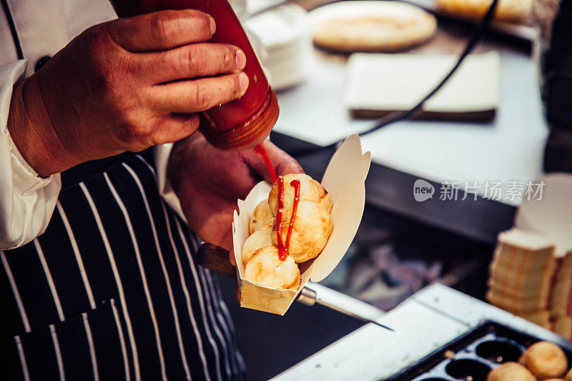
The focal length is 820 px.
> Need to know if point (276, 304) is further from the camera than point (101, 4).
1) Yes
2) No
2
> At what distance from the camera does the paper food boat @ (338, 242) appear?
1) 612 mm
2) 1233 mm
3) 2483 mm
1
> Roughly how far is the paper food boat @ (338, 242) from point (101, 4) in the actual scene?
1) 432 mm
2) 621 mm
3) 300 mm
3
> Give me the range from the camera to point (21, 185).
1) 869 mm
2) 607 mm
2
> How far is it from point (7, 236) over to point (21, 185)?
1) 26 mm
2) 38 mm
2
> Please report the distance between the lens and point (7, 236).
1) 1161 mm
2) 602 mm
2
